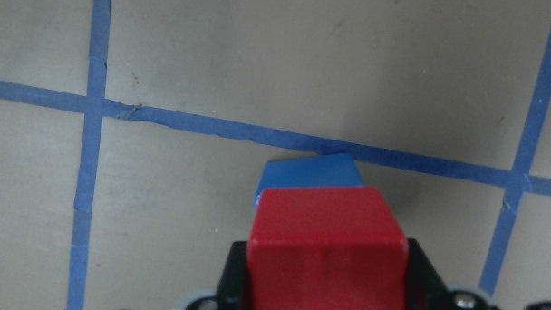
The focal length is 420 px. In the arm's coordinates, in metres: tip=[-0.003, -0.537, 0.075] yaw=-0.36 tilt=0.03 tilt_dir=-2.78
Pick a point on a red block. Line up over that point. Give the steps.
Red block: at (326, 256)
Spot straight below the gripper: (323, 265)
Gap right in the image ~ 0.000 m
Gap up in the image ~ 0.020 m
Image right, in the arm's axes = (cos(yaw), sin(yaw)) = (cos(-0.36), sin(-0.36)) = (0.936, -0.352)
Image up, in the arm's axes = (-sin(yaw), cos(yaw)) = (0.352, 0.936)
Move = gap right * image right + gap up * image up = 0.000 * (0.936, -0.352) + 0.020 * (0.352, 0.936) = (0.007, 0.019) m
Goal = tip + move = (-0.003, -0.537) + (0.007, 0.019) = (0.004, -0.518) m
Distance to move = sqrt(0.007**2 + 0.019**2) = 0.02025 m
Already lined up (within 0.02 m)? 0.02025 >= 0.02, so no
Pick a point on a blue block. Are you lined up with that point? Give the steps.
Blue block: at (307, 173)
Spot straight below the gripper: (323, 265)
Gap right in the image ~ -0.005 m
Gap up in the image ~ 0.023 m
Image right, in the arm's axes = (cos(yaw), sin(yaw)) = (cos(-0.36), sin(-0.36)) = (0.936, -0.352)
Image up, in the arm's axes = (-sin(yaw), cos(yaw)) = (0.352, 0.936)
Move = gap right * image right + gap up * image up = -0.005 * (0.936, -0.352) + 0.023 * (0.352, 0.936) = (0.003, 0.023) m
Goal = tip + move = (-0.003, -0.537) + (0.003, 0.023) = (0.000, -0.514) m
Distance to move = sqrt(0.003**2 + 0.023**2) = 0.023 m
Lined up (within 0.02 m)? 0.023 >= 0.02, so no
